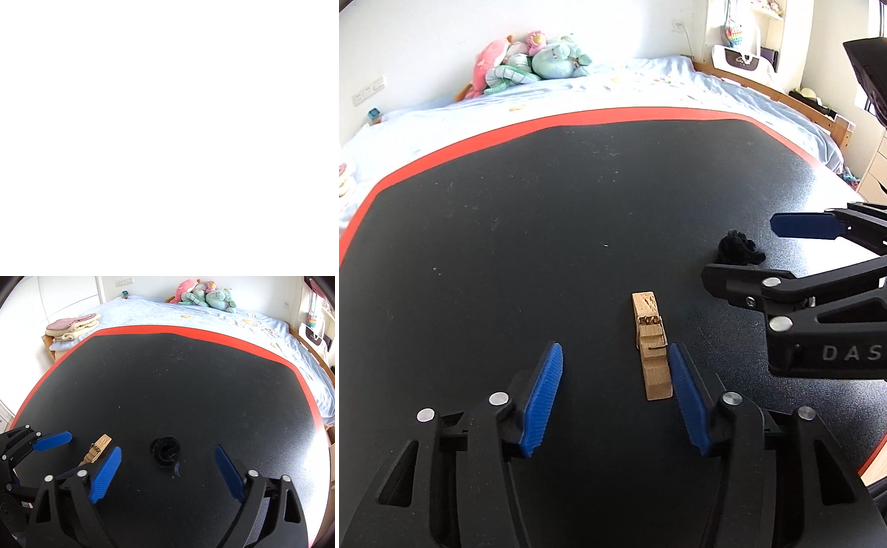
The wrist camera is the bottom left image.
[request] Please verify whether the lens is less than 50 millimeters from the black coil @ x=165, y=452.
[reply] no
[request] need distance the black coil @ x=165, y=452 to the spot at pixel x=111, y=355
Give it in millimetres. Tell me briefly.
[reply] The distance from the black coil @ x=165, y=452 to the spot at pixel x=111, y=355 is 238 millimeters.
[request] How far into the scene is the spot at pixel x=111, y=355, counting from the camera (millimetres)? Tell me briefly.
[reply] Seen from the camera, the spot at pixel x=111, y=355 lies at a depth of 247 millimeters.
